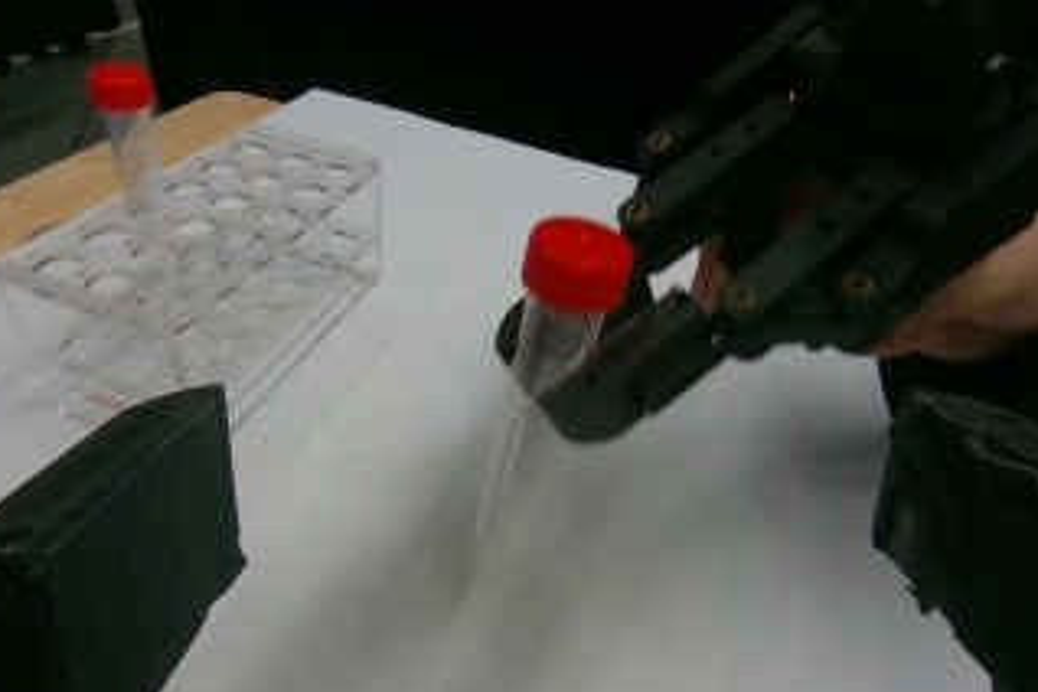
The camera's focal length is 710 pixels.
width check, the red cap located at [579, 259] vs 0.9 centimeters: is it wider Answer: yes
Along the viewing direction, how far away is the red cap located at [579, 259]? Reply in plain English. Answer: Measured from the camera, the red cap located at [579, 259] is 13.3 centimeters away.
